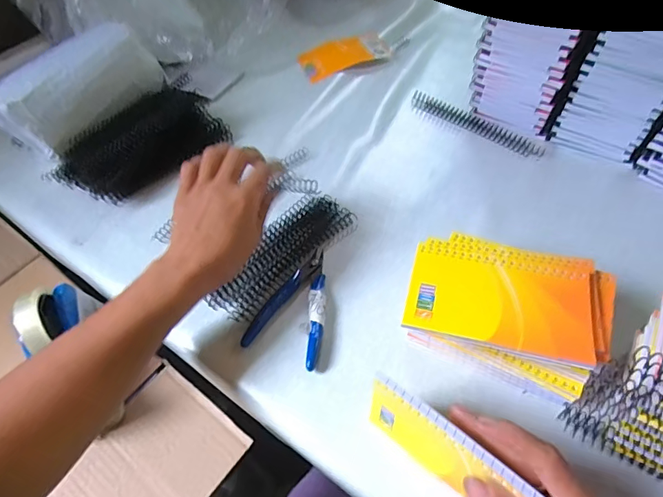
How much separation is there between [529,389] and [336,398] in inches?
6.10

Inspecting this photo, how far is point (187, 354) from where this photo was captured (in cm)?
39.7

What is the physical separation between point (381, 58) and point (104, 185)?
42.0 cm

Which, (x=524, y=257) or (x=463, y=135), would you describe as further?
(x=463, y=135)

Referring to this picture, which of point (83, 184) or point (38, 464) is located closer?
point (38, 464)

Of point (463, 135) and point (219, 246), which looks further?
point (463, 135)

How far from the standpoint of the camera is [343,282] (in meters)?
0.424

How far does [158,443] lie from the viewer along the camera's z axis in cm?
47.6

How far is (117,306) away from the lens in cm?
32.0

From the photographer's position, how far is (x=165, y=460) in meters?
0.467

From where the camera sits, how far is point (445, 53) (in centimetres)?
65.5

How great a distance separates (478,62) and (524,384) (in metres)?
0.359

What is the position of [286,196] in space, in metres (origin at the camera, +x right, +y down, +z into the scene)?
(-0.050, -0.057, 0.482)

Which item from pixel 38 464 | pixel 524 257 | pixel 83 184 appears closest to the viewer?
pixel 38 464

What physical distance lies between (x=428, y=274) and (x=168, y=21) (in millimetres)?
544

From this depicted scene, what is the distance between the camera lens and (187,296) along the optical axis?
1.114 ft

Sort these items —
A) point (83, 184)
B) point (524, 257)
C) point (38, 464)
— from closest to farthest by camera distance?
point (38, 464)
point (524, 257)
point (83, 184)

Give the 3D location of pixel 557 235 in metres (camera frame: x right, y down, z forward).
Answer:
(0.233, -0.014, 0.445)

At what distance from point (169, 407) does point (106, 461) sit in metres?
0.078

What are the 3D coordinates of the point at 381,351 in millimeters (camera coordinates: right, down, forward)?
(43, 90, 379)

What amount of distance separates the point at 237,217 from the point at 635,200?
415 mm

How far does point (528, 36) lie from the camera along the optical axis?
439mm

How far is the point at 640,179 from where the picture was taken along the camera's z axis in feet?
1.562
